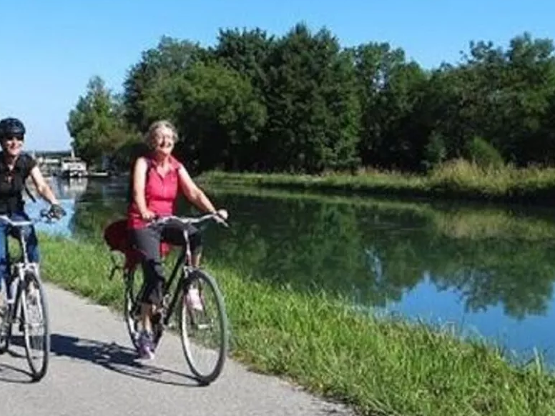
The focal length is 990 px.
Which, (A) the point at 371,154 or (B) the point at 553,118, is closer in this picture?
(B) the point at 553,118

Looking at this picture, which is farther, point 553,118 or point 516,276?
point 553,118

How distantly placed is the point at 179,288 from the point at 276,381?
1026mm

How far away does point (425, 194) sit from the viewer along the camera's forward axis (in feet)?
168

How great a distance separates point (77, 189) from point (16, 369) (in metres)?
68.3

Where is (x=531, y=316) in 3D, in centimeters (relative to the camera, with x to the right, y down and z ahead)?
(390, 168, 1573)

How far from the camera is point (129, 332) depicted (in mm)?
8436

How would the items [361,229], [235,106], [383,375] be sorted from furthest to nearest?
1. [235,106]
2. [361,229]
3. [383,375]

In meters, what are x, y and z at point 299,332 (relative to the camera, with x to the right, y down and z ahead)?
(0.20, 1.15, 9.25)

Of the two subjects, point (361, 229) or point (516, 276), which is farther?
point (361, 229)

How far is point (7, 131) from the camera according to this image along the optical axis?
8109mm

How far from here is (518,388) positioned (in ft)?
23.8

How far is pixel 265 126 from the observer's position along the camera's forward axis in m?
76.8

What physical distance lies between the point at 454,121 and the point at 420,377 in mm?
55952

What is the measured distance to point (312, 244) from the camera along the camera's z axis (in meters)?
28.8

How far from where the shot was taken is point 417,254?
25.6 m

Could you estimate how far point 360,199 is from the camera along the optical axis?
53.2 m

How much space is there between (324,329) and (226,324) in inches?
94.1

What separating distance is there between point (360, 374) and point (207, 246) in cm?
2123

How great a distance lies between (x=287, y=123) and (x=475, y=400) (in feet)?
223

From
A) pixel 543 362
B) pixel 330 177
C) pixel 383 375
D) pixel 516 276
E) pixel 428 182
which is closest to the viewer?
pixel 383 375

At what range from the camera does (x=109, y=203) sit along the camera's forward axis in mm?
52672

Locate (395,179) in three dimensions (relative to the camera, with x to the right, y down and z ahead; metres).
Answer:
(6.58, -1.60, 56.68)
